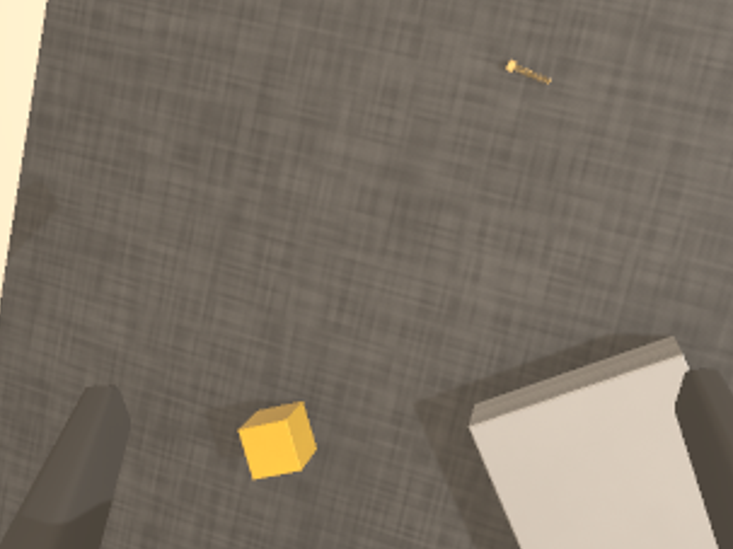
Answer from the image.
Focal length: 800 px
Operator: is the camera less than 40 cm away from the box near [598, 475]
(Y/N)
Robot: Y.
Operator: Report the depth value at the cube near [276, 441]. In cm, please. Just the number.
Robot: 35.5
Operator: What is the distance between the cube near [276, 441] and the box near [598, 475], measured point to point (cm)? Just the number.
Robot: 13.5
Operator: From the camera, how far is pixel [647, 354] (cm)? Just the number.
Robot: 31.9
